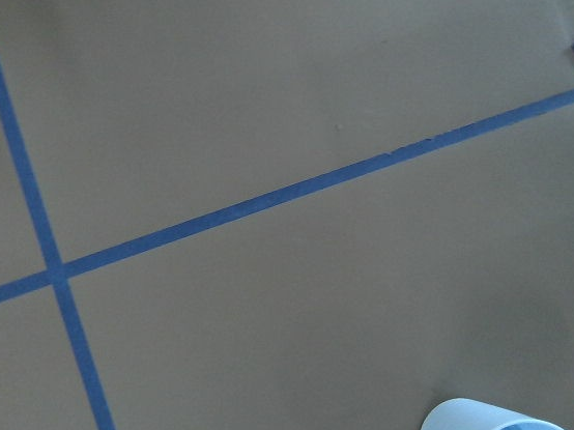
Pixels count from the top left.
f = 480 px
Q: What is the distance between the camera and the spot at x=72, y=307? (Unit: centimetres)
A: 30.7 cm.
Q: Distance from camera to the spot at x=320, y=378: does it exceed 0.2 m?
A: Yes.
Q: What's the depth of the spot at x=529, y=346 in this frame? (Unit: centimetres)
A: 33.3 cm.
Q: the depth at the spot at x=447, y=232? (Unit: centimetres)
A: 33.6 cm.
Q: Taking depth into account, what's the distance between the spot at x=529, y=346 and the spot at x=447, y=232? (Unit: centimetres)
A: 9.8 cm.
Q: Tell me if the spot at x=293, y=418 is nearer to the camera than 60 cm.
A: Yes.
